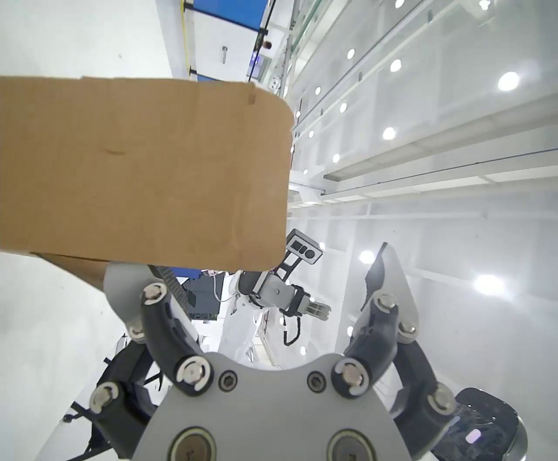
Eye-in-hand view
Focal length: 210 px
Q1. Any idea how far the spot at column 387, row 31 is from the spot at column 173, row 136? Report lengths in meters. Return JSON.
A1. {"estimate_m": 5.76}

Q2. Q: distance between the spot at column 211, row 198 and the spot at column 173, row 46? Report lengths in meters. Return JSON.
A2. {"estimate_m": 3.57}

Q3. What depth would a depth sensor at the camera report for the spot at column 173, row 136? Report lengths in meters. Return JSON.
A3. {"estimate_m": 0.08}

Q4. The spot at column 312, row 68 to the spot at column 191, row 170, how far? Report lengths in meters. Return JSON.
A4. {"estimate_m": 7.75}

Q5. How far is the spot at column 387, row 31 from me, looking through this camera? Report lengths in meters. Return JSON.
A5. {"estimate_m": 3.67}

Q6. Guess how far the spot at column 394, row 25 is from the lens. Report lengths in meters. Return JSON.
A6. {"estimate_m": 3.51}

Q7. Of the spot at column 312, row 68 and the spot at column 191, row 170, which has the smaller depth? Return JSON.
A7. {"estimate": "spot at column 191, row 170"}

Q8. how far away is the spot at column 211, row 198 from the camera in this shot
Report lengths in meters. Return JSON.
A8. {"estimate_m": 0.08}

